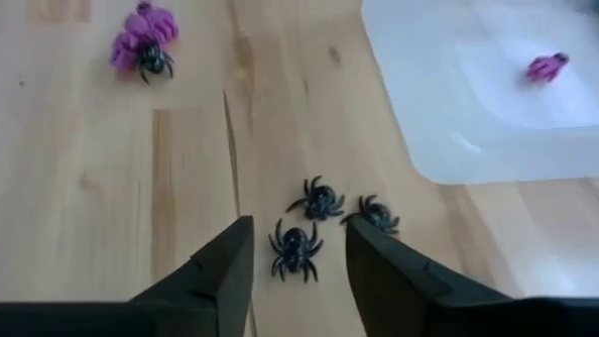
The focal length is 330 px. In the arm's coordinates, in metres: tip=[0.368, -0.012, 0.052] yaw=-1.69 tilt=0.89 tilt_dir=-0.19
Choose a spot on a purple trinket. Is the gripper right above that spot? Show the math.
Purple trinket: at (547, 66)
Spot straight below the gripper: (285, 281)
Gap right in the image ≈ 0.199 m
Gap up in the image ≈ 0.159 m
Image right, in the arm's axes = (cos(yaw), sin(yaw)) = (cos(-1.69), sin(-1.69)) = (-0.119, -0.993)
Image up, in the arm's axes = (-sin(yaw), cos(yaw)) = (0.993, -0.119)
Move = gap right * image right + gap up * image up = 0.199 * (-0.119, -0.993) + 0.159 * (0.993, -0.119) = (0.134, -0.217) m
Target = tip + move = (0.368, -0.012) + (0.134, -0.217) = (0.502, -0.229) m
Distance to move = sqrt(0.134^2 + (-0.217)^2) = 0.255 m
Lined up (within 0.02 m)? 0.255 >= 0.02, so no
